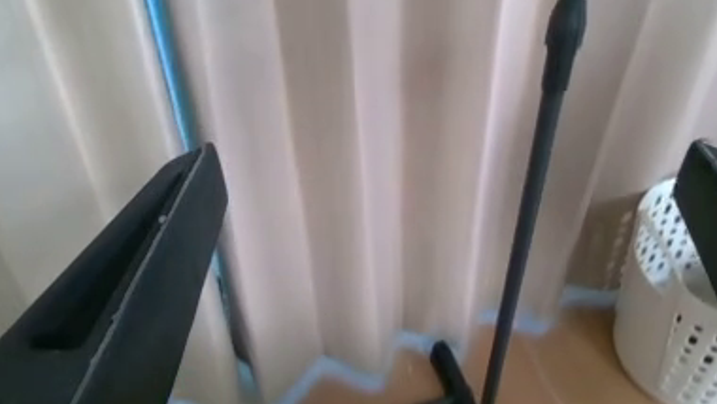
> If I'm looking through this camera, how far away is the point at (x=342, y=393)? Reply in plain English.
That's 1237 mm.
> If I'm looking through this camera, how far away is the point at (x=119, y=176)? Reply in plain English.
That's 770 mm.
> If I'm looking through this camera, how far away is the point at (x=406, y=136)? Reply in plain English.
That's 907 mm.
